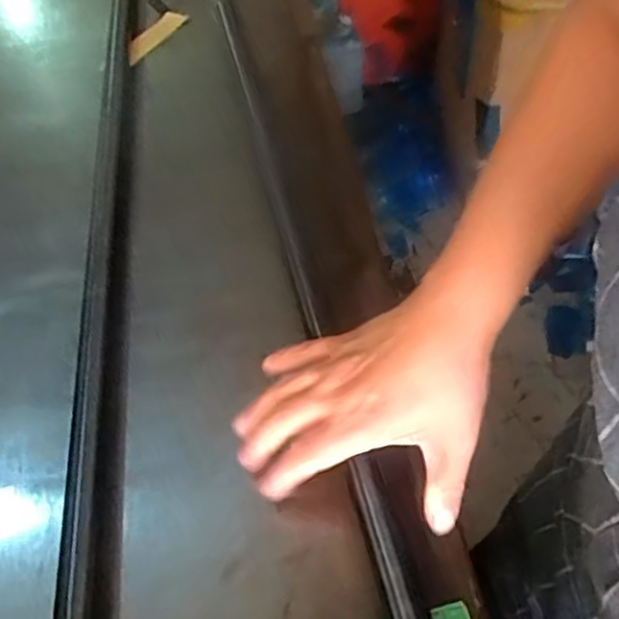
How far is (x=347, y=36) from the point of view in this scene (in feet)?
5.340

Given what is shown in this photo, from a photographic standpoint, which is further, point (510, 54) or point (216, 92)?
point (510, 54)

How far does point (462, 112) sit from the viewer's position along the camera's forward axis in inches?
58.36

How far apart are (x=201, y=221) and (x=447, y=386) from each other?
0.315m

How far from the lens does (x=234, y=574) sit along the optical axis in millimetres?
389

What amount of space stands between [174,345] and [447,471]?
0.223 metres

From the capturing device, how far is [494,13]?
121.9cm

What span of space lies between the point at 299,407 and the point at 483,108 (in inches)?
47.12

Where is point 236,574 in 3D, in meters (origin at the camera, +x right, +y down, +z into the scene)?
(-0.041, 0.152, 0.388)

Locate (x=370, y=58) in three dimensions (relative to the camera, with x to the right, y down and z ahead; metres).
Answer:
(0.157, -0.637, 1.690)

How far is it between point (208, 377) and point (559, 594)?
0.287 metres

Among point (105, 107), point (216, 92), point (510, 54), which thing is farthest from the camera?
point (510, 54)

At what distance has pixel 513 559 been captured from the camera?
21.42 inches

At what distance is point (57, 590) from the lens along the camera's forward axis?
1.277ft

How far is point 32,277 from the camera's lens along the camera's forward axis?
0.537 metres

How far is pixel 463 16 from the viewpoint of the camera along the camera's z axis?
4.269 feet

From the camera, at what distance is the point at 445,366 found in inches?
14.17

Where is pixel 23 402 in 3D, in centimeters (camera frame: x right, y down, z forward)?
(-19.2, 6.3, 46.7)

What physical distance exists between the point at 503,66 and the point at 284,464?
1.142 m

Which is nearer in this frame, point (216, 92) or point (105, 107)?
point (105, 107)

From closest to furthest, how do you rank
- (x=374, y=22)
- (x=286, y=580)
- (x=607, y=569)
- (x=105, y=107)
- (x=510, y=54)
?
1. (x=607, y=569)
2. (x=286, y=580)
3. (x=105, y=107)
4. (x=510, y=54)
5. (x=374, y=22)

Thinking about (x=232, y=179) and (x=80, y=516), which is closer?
(x=80, y=516)

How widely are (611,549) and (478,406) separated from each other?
0.100 metres
